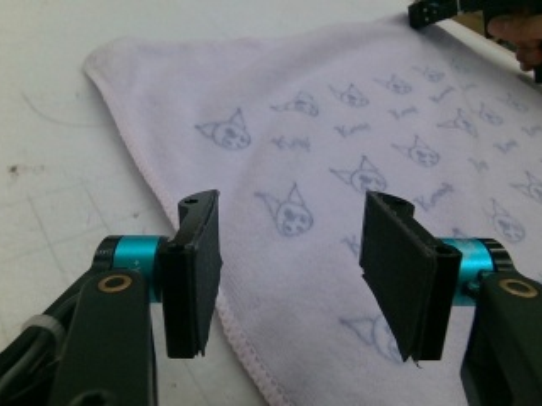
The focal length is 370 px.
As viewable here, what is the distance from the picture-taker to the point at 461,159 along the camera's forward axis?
23.5 cm

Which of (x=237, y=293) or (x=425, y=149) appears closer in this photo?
(x=237, y=293)

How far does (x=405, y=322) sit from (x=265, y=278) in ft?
0.219

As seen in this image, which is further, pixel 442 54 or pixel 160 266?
pixel 442 54

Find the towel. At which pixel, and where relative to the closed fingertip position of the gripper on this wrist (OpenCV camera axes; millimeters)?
(405, 127), offset (83, -57, 131)

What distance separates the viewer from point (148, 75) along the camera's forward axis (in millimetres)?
211

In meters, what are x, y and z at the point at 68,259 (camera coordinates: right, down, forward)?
(-0.069, 0.019, 0.122)

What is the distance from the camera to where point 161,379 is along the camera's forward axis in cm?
10.5

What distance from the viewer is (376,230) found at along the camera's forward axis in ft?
0.314

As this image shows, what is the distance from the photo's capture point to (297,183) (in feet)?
0.589

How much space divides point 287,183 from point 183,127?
60mm

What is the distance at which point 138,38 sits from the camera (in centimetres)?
23.7

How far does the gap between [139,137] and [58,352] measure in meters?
0.129

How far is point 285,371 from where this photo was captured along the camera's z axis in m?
0.116

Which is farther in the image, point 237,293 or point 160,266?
point 237,293

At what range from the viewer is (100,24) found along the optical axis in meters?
0.238

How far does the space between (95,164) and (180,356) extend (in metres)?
0.109

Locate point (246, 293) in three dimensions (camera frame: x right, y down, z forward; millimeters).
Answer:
(-9, 32, 131)
